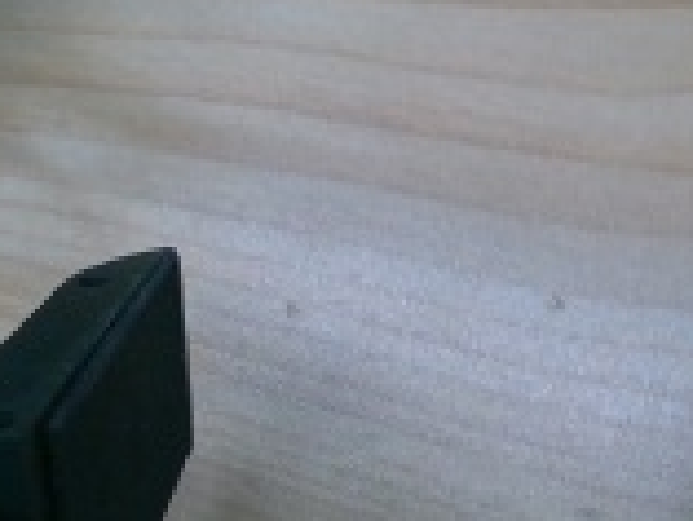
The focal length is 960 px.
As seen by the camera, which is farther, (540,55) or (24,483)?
(540,55)

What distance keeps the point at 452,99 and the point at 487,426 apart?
0.159ft

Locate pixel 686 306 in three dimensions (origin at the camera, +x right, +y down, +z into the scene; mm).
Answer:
(42, 6, 117)

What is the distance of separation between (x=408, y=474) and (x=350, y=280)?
27mm

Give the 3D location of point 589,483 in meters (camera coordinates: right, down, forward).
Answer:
(0.028, 0.025, 0.107)

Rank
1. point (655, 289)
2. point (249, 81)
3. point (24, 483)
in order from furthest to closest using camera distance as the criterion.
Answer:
point (249, 81)
point (655, 289)
point (24, 483)

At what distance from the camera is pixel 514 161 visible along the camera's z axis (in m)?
0.130

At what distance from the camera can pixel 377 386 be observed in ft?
0.380

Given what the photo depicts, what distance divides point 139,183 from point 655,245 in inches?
2.74

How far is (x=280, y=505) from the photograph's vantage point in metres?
0.110

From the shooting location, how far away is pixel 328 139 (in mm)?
134

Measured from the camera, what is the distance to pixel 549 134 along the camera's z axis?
0.430 ft

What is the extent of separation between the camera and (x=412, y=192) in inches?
5.07

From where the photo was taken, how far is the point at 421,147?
0.433 feet

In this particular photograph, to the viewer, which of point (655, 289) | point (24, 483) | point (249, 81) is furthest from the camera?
point (249, 81)

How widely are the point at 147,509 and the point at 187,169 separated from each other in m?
0.060

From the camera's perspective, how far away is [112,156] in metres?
0.136

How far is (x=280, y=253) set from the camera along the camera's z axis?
12.6 cm

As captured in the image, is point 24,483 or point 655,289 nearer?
point 24,483

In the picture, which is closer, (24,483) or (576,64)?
(24,483)

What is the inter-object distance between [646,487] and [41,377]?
0.068 meters

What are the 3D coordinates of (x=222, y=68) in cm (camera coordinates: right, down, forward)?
(-1.8, -2.8, 14.2)

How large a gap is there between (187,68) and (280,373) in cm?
5.1
